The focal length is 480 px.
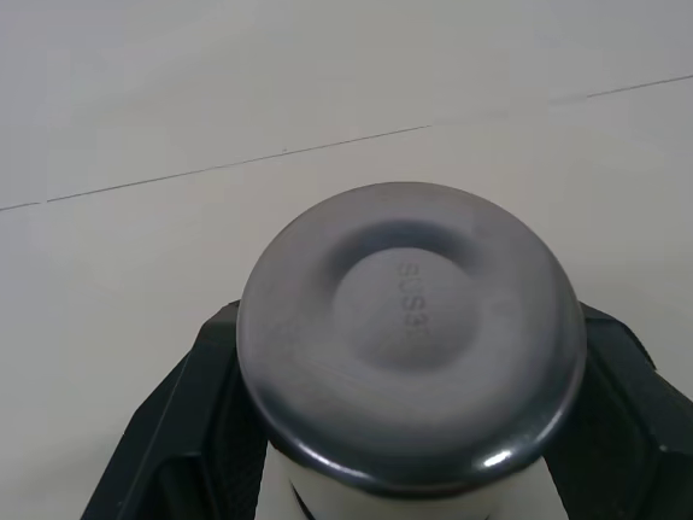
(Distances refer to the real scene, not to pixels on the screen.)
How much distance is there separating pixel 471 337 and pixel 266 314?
28 mm

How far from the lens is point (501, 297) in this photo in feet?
0.212

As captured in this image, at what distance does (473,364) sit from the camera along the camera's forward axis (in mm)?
60

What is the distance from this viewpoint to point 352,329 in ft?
0.207

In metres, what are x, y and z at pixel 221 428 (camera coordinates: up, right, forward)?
(-0.022, -0.016, 0.061)

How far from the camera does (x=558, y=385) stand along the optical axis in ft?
0.196

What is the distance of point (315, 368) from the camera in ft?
0.200

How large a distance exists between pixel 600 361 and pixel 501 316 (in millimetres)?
16

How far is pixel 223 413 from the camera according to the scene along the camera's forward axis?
0.203 ft

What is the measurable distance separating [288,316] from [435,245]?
0.077ft

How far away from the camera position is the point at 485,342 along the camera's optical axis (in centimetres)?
6.2

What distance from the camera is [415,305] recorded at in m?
0.064

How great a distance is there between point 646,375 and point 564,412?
0.013 m

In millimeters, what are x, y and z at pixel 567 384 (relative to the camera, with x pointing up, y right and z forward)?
(-16, 28, 60)

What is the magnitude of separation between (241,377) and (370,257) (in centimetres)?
2.4

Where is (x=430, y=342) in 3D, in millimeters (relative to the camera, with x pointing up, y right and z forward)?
(-11, 11, 62)

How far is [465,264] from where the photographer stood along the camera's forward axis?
68mm
